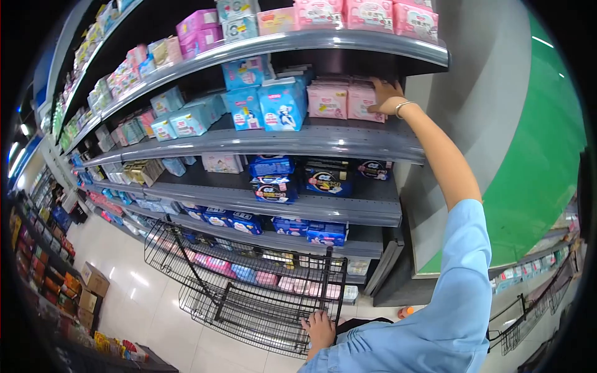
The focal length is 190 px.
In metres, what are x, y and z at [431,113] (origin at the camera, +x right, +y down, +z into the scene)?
(0.511, -0.315, 0.566)

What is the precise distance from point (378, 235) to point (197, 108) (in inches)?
32.28

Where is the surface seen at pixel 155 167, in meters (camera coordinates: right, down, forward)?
(-0.784, -0.142, 0.806)

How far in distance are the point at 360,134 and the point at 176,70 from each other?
1.586ft

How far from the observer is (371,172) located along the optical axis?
25.17 inches

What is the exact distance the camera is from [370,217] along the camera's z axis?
0.589 meters

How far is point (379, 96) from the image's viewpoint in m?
0.382

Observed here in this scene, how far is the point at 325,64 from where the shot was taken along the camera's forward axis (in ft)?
4.046

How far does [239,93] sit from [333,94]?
23.0cm

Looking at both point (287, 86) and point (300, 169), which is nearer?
point (287, 86)

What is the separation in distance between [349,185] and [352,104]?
0.831ft

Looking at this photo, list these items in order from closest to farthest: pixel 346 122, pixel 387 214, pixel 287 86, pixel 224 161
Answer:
1. pixel 287 86
2. pixel 346 122
3. pixel 387 214
4. pixel 224 161

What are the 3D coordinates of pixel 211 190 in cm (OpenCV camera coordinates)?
(-36.2, -1.3, 71.9)

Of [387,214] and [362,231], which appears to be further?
[362,231]

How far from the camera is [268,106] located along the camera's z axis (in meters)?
0.398

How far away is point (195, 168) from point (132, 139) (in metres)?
0.386

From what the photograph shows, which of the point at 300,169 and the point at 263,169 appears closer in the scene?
the point at 263,169

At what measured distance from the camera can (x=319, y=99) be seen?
1.437ft

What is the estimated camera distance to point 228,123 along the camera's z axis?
601mm

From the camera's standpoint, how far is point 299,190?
2.071 feet

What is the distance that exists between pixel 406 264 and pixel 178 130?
1.166m

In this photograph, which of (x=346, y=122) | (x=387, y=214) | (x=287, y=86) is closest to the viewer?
(x=287, y=86)

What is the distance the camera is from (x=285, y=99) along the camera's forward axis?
378 millimetres
